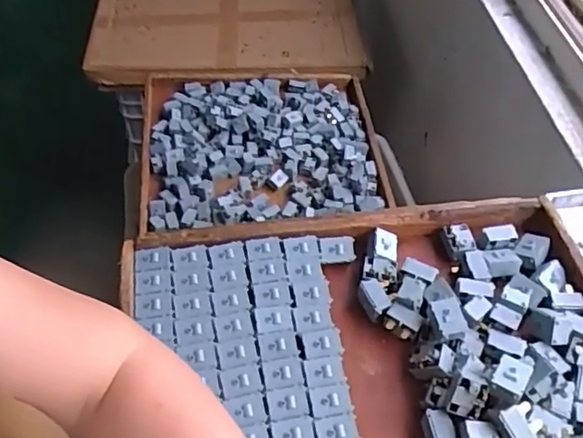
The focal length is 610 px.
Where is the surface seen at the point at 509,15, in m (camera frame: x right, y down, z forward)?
(0.390, -0.364, 1.092)

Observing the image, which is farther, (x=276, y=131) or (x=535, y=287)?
(x=276, y=131)

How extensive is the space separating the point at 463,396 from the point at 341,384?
3.52 inches

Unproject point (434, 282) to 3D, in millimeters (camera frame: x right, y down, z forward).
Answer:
(125, 56, 534)

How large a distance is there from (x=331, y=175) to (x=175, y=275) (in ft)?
1.88

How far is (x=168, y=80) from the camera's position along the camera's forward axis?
1.16 meters

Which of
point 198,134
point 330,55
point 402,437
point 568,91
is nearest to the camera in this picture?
point 402,437

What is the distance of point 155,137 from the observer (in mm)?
1050

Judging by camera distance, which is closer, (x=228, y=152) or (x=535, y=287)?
(x=535, y=287)

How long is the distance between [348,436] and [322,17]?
4.203 feet

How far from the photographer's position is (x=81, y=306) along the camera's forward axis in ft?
1.19

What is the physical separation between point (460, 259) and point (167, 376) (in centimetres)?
31.1

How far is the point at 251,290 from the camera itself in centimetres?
51.8

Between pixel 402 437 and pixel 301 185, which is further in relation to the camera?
pixel 301 185

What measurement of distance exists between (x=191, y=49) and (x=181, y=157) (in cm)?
57.1

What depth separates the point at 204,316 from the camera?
499 millimetres

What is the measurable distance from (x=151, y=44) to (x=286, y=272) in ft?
3.65

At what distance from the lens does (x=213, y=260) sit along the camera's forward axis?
1.763 ft

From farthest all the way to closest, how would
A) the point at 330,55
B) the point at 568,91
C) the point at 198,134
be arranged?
1. the point at 330,55
2. the point at 198,134
3. the point at 568,91

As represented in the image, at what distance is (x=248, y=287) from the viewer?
52.1 centimetres

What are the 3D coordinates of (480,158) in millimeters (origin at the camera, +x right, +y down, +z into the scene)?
(460, -147, 1485)

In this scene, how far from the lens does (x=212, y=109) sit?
43.46 inches

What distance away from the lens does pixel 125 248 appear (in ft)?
1.75
